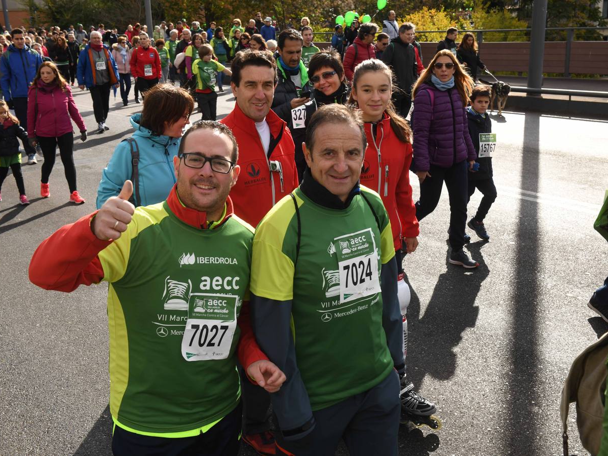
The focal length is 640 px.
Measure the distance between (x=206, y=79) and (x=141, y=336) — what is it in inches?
425

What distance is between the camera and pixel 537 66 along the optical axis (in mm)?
15570

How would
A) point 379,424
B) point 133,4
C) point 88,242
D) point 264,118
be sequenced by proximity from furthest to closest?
point 133,4 > point 264,118 > point 379,424 > point 88,242

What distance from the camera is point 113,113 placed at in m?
16.9

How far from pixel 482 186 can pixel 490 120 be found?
724 millimetres

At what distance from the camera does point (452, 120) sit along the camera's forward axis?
5.82 metres

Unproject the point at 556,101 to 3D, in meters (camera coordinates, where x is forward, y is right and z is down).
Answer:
(14.79, 5.92, -2.97)

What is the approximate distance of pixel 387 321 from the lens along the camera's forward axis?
286cm

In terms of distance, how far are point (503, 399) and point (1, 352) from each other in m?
3.78

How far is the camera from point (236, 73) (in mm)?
4001

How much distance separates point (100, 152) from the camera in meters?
12.2

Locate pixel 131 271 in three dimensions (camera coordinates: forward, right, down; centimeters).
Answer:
(243, -65, 17)

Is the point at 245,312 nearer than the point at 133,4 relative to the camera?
Yes

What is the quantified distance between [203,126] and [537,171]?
7.89 meters

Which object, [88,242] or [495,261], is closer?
[88,242]

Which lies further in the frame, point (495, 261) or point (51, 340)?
point (495, 261)

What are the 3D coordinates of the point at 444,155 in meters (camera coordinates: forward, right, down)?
(5.86, 1.30, -0.67)

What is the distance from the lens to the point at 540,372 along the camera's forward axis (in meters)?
4.38

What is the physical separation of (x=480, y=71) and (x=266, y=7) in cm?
1809

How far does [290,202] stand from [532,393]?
98.3 inches

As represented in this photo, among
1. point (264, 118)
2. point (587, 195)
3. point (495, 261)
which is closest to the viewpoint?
point (264, 118)

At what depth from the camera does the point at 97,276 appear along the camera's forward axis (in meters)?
2.35

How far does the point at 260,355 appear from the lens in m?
2.49
